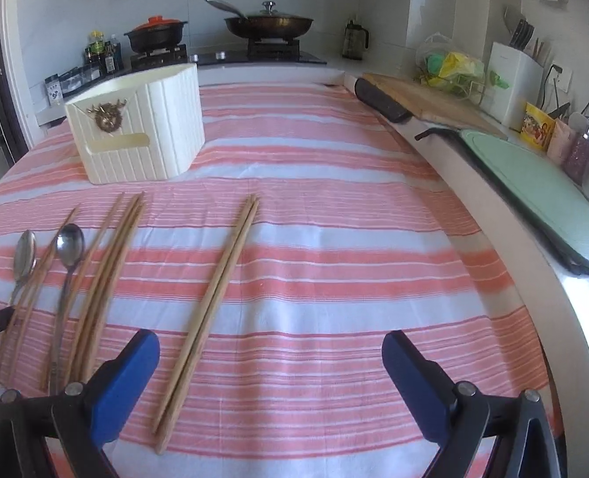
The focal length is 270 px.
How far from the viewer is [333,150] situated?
14.56 inches

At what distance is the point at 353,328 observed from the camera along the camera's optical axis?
18.3 centimetres

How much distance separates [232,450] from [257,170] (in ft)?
0.944

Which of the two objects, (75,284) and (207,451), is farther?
(75,284)

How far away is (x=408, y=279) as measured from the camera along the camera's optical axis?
217 mm

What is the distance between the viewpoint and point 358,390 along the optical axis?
150mm

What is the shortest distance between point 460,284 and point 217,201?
0.255 meters

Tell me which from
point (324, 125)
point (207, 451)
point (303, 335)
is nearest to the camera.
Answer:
point (207, 451)

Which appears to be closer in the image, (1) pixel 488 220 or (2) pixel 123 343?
(2) pixel 123 343

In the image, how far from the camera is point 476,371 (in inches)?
6.05

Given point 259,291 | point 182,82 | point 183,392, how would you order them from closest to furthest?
point 183,392 < point 259,291 < point 182,82

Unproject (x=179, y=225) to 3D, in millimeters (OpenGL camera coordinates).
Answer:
(-111, 14, -246)

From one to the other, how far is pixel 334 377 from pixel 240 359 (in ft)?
0.205

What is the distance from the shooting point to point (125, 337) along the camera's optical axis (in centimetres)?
15.8

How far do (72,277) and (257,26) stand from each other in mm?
888

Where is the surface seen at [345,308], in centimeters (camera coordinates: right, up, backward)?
(3.9, -5.1, -19.5)

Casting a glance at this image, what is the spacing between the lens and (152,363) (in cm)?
9.1

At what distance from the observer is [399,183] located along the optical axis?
324 mm

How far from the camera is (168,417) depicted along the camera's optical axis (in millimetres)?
123

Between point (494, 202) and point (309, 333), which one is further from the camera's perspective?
point (494, 202)

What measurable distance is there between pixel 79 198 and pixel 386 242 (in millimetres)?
374

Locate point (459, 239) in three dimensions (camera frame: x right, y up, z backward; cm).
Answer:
(18.3, 0.2, -25.9)

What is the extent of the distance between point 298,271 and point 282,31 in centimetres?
88.3
